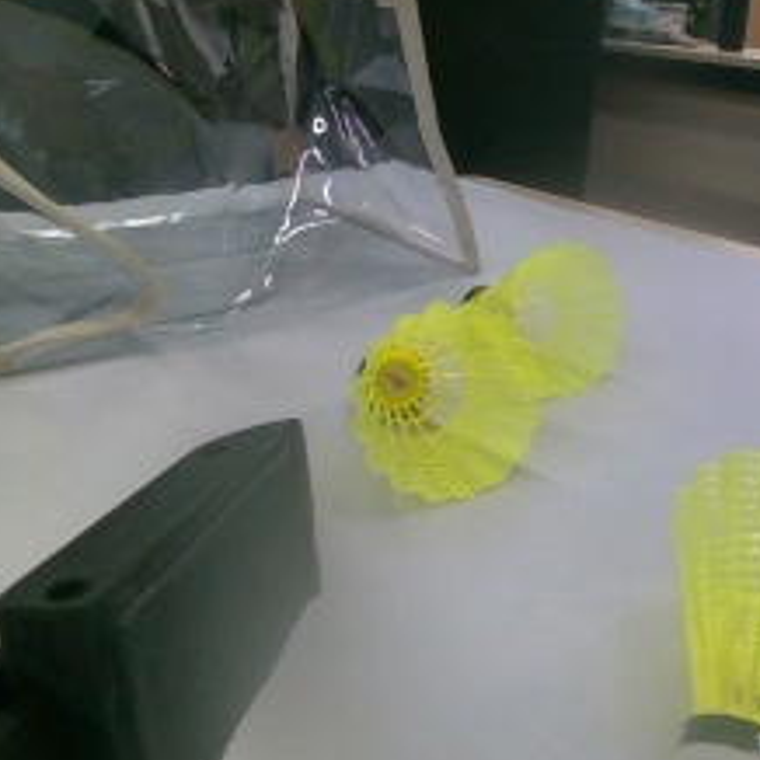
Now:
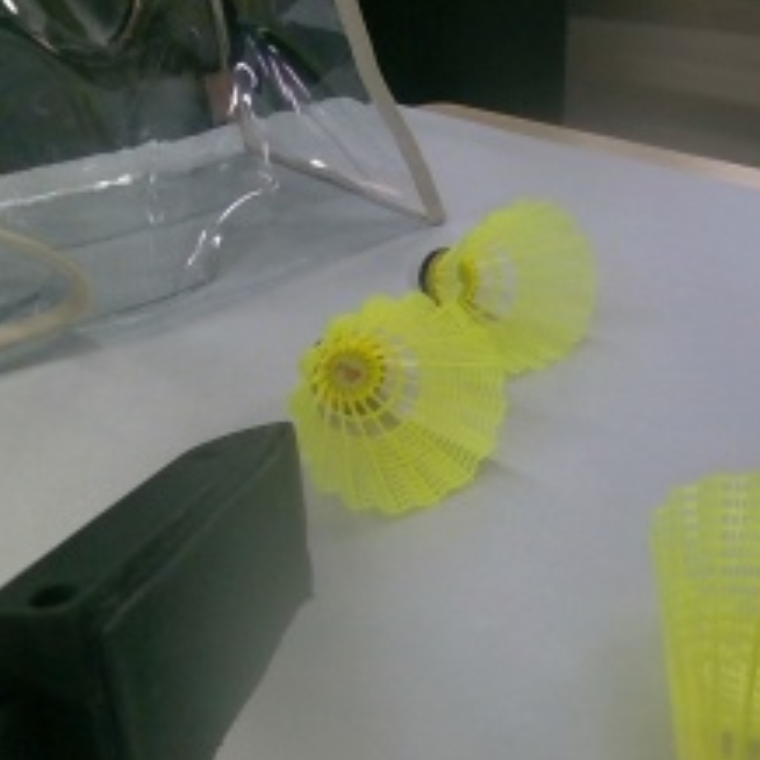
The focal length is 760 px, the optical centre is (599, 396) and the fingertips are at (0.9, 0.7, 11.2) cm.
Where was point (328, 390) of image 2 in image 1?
[377, 394]
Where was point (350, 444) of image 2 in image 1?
[395, 441]
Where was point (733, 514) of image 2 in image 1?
[751, 482]
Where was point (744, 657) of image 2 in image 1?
[756, 600]
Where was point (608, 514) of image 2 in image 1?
[628, 515]
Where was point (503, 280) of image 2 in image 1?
[536, 318]
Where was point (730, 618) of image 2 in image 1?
[744, 569]
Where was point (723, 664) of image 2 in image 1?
[737, 606]
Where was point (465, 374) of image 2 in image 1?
[504, 386]
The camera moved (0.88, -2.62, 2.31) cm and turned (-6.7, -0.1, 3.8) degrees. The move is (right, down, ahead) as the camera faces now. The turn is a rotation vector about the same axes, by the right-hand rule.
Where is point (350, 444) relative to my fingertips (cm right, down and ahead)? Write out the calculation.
In image 1: (395, 441)
Lens distortion: small
With the camera's turn undone = (395, 441) rotated by (6.7, 0.1, -3.8) degrees = (397, 365)
Shift in y = 365 - 444 = -79 px
Pixels from centre = 365 - 396 = -31 px
Depth = (focal length * move down - pixels from centre * move ahead) / shift = (760 * (-2.62) - (-31) * 2.31) / (-79) = (-1991.2 - (-71.61)) / (-79) = -1919.59 / (-79) = 24.3 cm
Right of the camera = (x - centre x) * depth / focal length = (350 - 599) * 24.3 / 760 = -8.0 cm
Down from the camera = (y - centre y) * depth / focal length = (444 - 396) * 24.3 / 760 = 1.5 cm
From the fingertips = (right, down, depth) - fingertips = (-8.0, 1.5, 24.3) - (0.9, 0.7, 11.2) = (-8.9, 0.8, 13.1) cm
Would closing now pinch that exact spot? no
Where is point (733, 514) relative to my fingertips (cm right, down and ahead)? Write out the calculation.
In image 1: (751, 482)
Lens distortion: small
With the camera's turn undone = (751, 482) rotated by (6.7, 0.1, -3.8) degrees = (754, 383)
Shift in y = 383 - 514 = -131 px
Pixels from centre = 383 - 396 = -13 px
Depth = (focal length * move down - pixels from centre * move ahead) / shift = (760 * (-2.62) - (-13) * 2.31) / (-131) = (-1991.2 - (-30.03)) / (-131) = -1961.17 / (-131) = 15.0 cm
Right of the camera = (x - centre x) * depth / focal length = (733 - 599) * 15.0 / 760 = 2.6 cm
Down from the camera = (y - centre y) * depth / focal length = (514 - 396) * 15.0 / 760 = 2.3 cm
From the fingertips = (right, down, depth) - fingertips = (2.6, 2.3, 15.0) - (0.9, 0.7, 11.2) = (1.7, 1.6, 3.8) cm
Would closing now pinch that exact spot? no
